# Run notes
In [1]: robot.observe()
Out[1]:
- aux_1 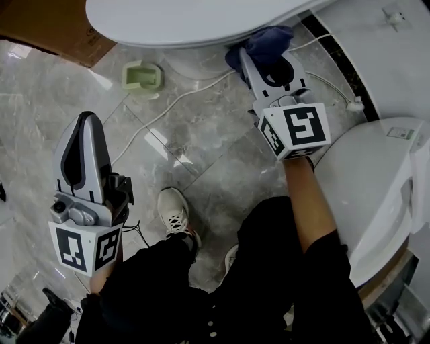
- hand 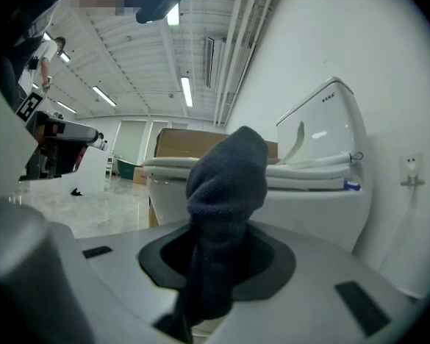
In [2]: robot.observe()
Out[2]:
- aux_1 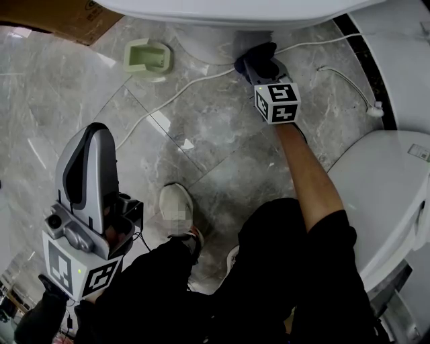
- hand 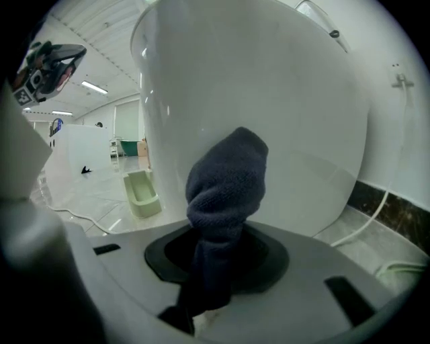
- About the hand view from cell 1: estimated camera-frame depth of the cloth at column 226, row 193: 0.2 feet.
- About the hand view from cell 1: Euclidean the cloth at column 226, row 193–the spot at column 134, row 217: 3.5 feet.
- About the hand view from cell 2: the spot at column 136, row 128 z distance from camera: 10.9 feet.
